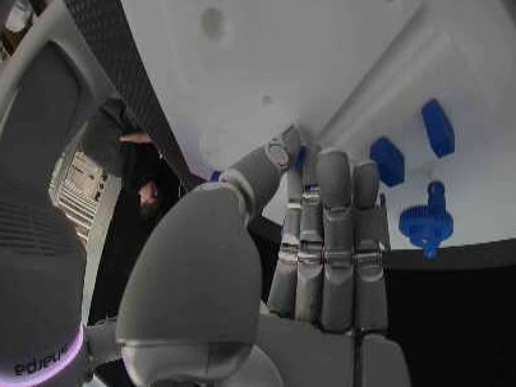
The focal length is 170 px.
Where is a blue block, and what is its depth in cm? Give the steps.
Position in the image: (390, 161)
Endpoints: (379, 140), (399, 183)
Apparent size = sqrt((399 - 379)^2 + (183 - 140)^2) = 47 px
Physical size: about 2.4 cm
Distance from the camera = focal length * physical size / apparent size = 170 * 2.4 / 47 = 8.7 cm
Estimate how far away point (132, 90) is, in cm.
15.4
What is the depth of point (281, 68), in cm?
8.1
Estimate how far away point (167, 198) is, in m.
1.26
